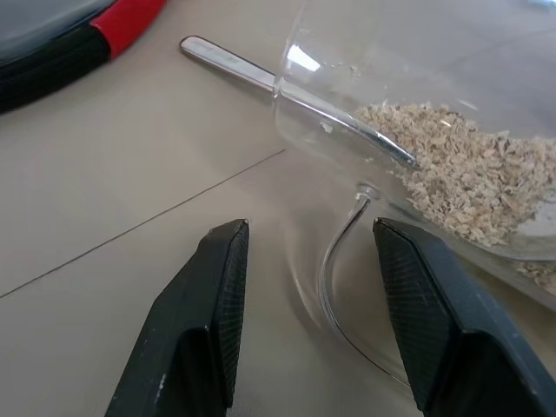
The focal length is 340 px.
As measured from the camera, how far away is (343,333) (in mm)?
94

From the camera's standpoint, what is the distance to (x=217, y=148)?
0.425ft

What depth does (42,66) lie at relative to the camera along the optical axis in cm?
13.1

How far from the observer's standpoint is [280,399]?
0.082m

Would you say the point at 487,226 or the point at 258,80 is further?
the point at 258,80

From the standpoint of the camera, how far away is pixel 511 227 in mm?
112

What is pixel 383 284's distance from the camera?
0.327 ft

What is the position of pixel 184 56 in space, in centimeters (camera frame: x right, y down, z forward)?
(-4.5, -7.3, 16.0)

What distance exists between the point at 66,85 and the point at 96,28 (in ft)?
0.091

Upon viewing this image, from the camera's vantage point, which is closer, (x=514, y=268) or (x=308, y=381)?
(x=308, y=381)

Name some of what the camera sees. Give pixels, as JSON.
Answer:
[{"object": "glass mug", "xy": [407, 112]}, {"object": "spoon", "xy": [287, 86]}]

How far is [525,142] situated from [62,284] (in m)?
0.162

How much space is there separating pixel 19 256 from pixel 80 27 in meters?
0.099

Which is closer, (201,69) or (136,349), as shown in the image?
(136,349)

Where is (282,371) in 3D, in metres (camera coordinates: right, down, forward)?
(0.001, 0.041, 0.087)

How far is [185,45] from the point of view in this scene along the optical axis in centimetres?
16.4

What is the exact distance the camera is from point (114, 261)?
0.101 meters

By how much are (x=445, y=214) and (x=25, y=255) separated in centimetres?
13.3
